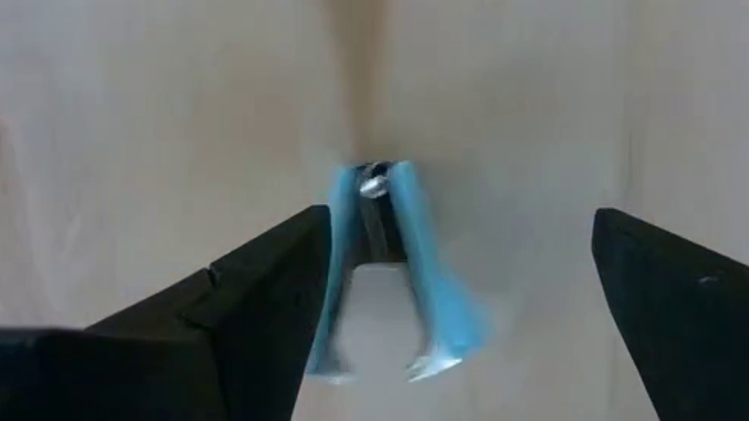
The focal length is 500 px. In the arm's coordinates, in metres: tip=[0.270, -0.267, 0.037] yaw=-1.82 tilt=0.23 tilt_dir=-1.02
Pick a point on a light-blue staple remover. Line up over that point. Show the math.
Light-blue staple remover: at (427, 273)
Spot straight below the gripper: (437, 201)
Offset right in the picture ≈ -0.006 m
Offset up in the picture ≈ -0.014 m
Picture right, in the arm's axes = (cos(yaw), sin(yaw)) = (cos(-1.82), sin(-1.82)) = (-0.247, -0.969)
Picture up, in the arm's axes = (-sin(yaw), cos(yaw)) = (0.969, -0.247)
Move = offset right * picture right + offset up * picture up = -0.006 * (-0.247, -0.969) + (-0.014) * (0.969, -0.247) = (-0.012, 0.009) m
Target = tip + move = (0.270, -0.267) + (-0.012, 0.009) = (0.258, -0.258) m
Length of the move = sqrt((-0.012)^2 + 0.009^2) = 0.015 m
Lined up already (within 0.02 m)? 0.015 < 0.02, so yes
